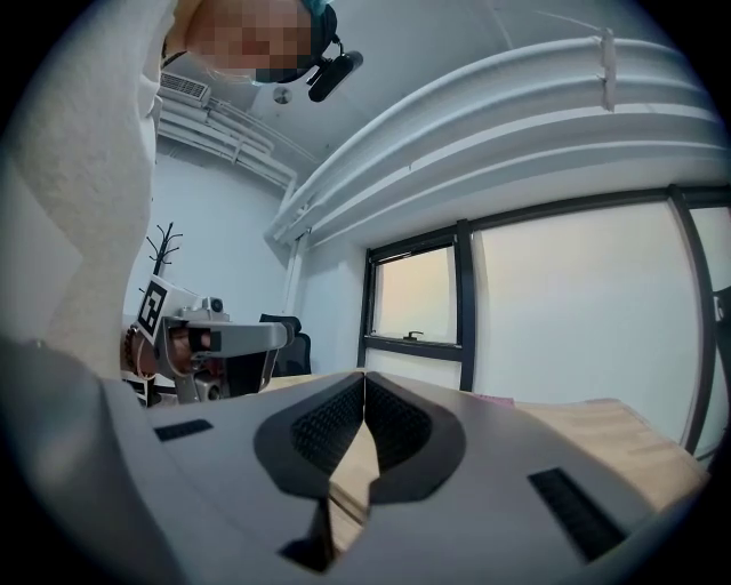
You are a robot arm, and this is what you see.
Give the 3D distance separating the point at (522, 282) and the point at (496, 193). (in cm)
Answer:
Around 56 centimeters.
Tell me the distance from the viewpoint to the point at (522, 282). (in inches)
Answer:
33 inches.
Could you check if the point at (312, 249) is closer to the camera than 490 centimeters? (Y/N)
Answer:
Y
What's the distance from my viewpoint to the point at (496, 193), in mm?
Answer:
It's 780 millimeters away.
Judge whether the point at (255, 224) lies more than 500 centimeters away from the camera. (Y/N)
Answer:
N
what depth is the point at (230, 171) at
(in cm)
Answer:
I'd say 174 centimeters.
